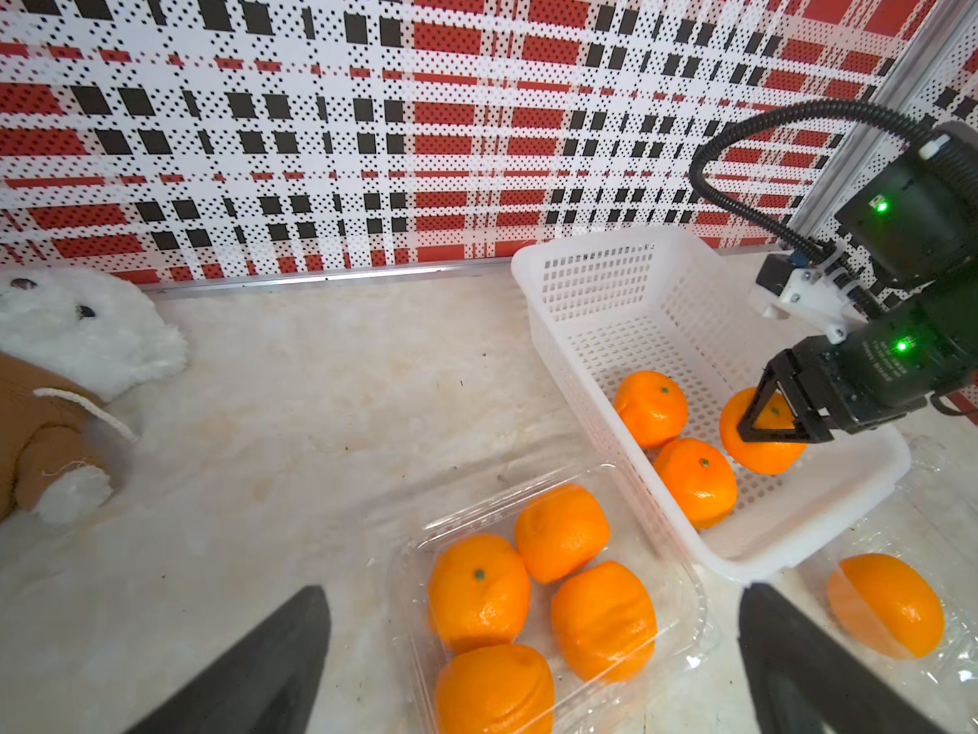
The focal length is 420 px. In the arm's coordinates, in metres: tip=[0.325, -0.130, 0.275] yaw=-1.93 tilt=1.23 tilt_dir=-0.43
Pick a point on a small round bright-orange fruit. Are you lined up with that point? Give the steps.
Small round bright-orange fruit: at (478, 589)
Going straight down, the gripper lands at: (469, 718)
Error right in the image: about 0.000 m
Error up in the image: about 0.066 m
Image right, in the arm's axes = (cos(yaw), sin(yaw)) = (cos(-1.93), sin(-1.93)) = (-0.352, -0.936)
Image up, in the arm's axes = (-sin(yaw), cos(yaw)) = (0.936, -0.352)
Move = error right * image right + error up * image up = 0.000 * (-0.352, -0.936) + 0.066 * (0.936, -0.352) = (0.062, -0.023) m
New position = tip + move = (0.325, -0.130) + (0.062, -0.023) = (0.387, -0.153) m
Distance to move = sqrt(0.062^2 + (-0.023)^2) = 0.066 m
Lined up (within 0.02 m)? 0.066 >= 0.02, so no
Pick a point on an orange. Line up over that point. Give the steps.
Orange: at (603, 612)
Going straight down, the gripper lands at: (469, 718)
Error right in the image: about 0.088 m
Error up in the image: about 0.056 m
Image right, in the arm's axes = (cos(yaw), sin(yaw)) = (cos(-1.93), sin(-1.93)) = (-0.352, -0.936)
Image up, in the arm's axes = (-sin(yaw), cos(yaw)) = (0.936, -0.352)
Move = error right * image right + error up * image up = 0.088 * (-0.352, -0.936) + 0.056 * (0.936, -0.352) = (0.021, -0.102) m
New position = tip + move = (0.325, -0.130) + (0.021, -0.102) = (0.346, -0.232) m
Distance to move = sqrt(0.021^2 + (-0.102)^2) = 0.104 m
Already lined up (within 0.02 m)? 0.104 >= 0.02, so no
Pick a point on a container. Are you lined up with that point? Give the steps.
Container: at (594, 706)
Going straight down, the gripper lands at: (469, 718)
Error right in the image: about 0.094 m
Error up in the image: about 0.014 m
Image right, in the arm's axes = (cos(yaw), sin(yaw)) = (cos(-1.93), sin(-1.93)) = (-0.352, -0.936)
Image up, in the arm's axes = (-sin(yaw), cos(yaw)) = (0.936, -0.352)
Move = error right * image right + error up * image up = 0.094 * (-0.352, -0.936) + 0.014 * (0.936, -0.352) = (-0.020, -0.093) m
New position = tip + move = (0.325, -0.130) + (-0.020, -0.093) = (0.305, -0.223) m
Distance to move = sqrt((-0.020)^2 + (-0.093)^2) = 0.095 m
Lined up (within 0.02 m)? 0.095 >= 0.02, so no
